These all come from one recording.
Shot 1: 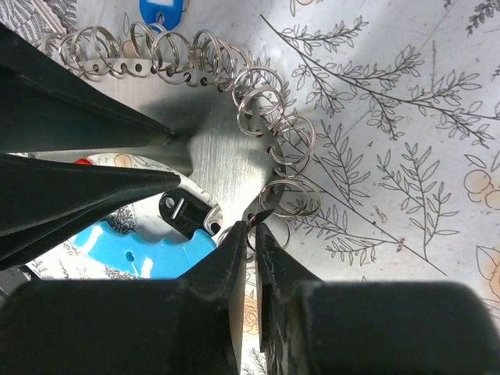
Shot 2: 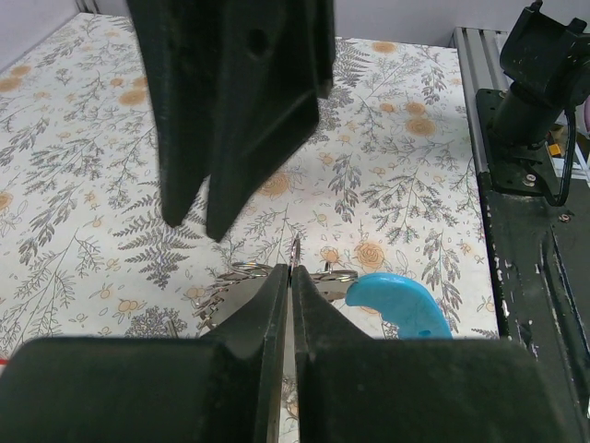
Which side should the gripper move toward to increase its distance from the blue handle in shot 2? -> Left
